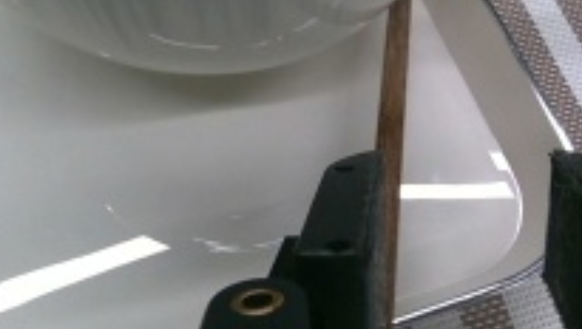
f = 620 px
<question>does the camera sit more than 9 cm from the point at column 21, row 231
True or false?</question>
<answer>True.</answer>
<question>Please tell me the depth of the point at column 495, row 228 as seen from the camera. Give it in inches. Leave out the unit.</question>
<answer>5.7</answer>
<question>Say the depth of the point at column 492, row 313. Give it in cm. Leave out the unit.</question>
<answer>13.5</answer>
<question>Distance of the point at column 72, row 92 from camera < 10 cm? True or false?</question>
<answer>False.</answer>
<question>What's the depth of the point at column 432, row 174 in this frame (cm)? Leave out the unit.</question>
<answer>15.1</answer>
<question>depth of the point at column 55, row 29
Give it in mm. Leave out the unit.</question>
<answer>123</answer>
